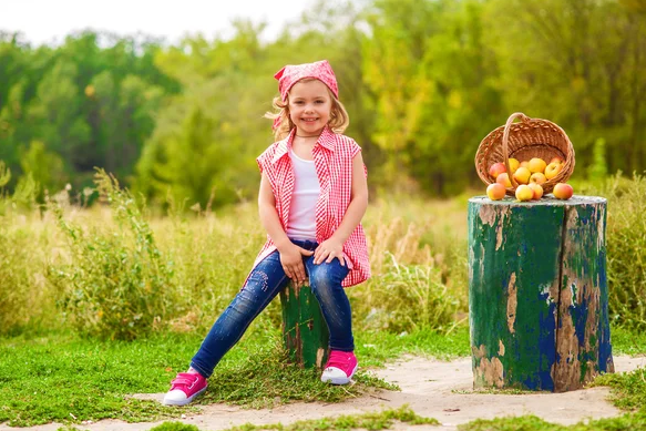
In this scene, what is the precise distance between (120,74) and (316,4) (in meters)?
24.4

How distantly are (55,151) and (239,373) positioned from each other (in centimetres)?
4412

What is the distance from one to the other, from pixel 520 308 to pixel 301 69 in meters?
1.81

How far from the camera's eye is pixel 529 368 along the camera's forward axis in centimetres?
446

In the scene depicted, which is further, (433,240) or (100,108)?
(100,108)

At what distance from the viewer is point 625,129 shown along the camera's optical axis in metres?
24.7

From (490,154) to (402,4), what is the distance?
31.0 meters

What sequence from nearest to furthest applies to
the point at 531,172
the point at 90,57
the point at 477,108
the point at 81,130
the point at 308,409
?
the point at 308,409 → the point at 531,172 → the point at 477,108 → the point at 81,130 → the point at 90,57

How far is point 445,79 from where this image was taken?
101 feet

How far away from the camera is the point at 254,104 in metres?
36.0

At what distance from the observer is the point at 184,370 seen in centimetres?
565

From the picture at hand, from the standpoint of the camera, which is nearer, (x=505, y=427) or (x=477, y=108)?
(x=505, y=427)

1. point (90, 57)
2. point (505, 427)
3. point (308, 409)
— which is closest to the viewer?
point (505, 427)

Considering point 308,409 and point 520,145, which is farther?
point 520,145

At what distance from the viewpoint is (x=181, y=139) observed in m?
32.2

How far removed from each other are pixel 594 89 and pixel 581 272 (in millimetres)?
22368

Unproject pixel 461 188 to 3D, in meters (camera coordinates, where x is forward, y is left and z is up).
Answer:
(33.25, -5.57, 1.07)

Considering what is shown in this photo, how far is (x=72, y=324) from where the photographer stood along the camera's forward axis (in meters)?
6.98

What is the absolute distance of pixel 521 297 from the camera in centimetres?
444

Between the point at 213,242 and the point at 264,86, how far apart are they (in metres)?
28.9

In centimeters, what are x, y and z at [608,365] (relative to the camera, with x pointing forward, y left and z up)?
(459, -159, -83)

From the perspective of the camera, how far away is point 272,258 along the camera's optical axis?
4.68 metres

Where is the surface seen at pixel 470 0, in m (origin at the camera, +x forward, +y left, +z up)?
(31.93, -5.69, 8.30)
